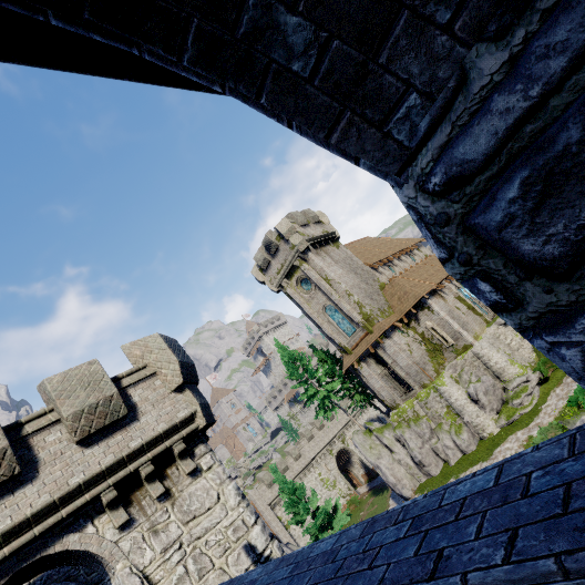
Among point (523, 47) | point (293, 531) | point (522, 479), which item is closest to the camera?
point (523, 47)

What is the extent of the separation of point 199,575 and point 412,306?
91.6ft

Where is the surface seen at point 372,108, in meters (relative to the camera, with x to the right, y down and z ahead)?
(0.30, -0.71, 1.41)

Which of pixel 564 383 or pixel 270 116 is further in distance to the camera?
pixel 564 383

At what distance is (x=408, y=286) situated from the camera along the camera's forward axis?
33356mm

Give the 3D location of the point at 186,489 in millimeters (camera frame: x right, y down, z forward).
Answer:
(-2852, 5275, 9182)

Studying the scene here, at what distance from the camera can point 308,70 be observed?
141 centimetres

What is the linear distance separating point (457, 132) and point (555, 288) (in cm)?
63

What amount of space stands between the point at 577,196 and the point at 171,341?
11464 millimetres

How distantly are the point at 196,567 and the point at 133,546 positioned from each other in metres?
1.58

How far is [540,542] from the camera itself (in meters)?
1.49

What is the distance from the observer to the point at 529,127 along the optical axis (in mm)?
1185

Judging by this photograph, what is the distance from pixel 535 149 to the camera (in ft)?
3.90

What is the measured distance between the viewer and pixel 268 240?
35904mm

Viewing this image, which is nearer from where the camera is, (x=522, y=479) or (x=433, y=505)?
(x=522, y=479)

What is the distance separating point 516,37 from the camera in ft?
3.76

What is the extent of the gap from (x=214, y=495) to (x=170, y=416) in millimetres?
2469

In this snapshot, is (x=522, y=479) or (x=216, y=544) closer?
(x=522, y=479)

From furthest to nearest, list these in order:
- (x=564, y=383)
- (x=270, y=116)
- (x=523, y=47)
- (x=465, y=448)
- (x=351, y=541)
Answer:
1. (x=465, y=448)
2. (x=564, y=383)
3. (x=351, y=541)
4. (x=270, y=116)
5. (x=523, y=47)

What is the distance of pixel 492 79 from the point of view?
1.21 metres

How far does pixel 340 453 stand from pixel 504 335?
36.4 meters

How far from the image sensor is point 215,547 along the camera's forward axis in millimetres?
8596

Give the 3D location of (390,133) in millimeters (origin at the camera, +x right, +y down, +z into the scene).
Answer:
(375, -615, 1424)
